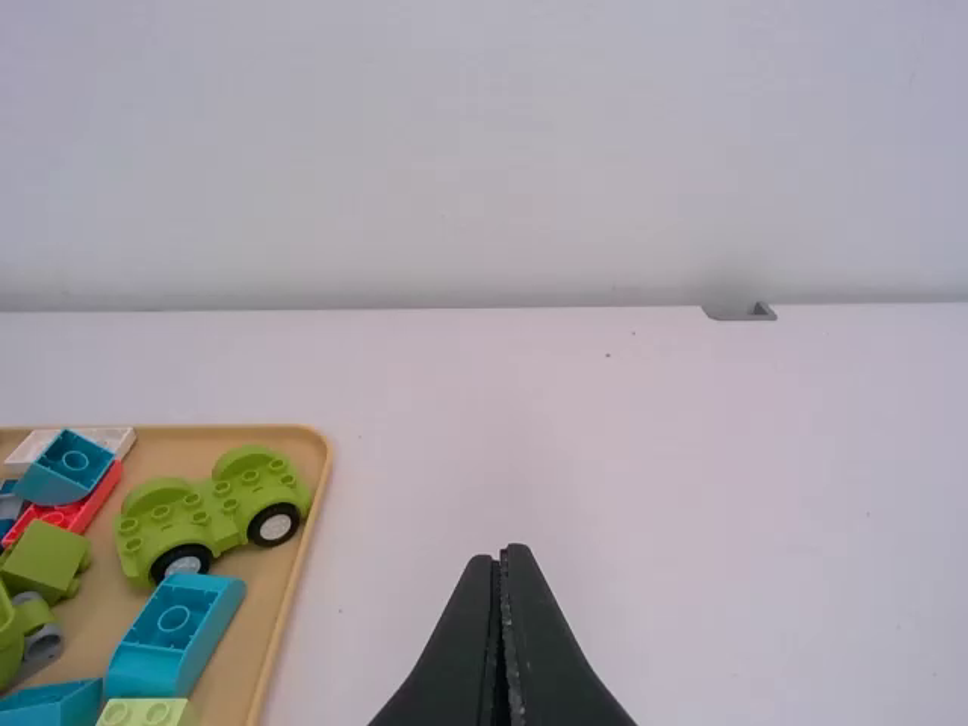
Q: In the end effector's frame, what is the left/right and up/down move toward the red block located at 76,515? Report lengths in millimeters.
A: 234 mm to the left, then 143 mm down
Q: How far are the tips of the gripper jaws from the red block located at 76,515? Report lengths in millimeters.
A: 331 mm
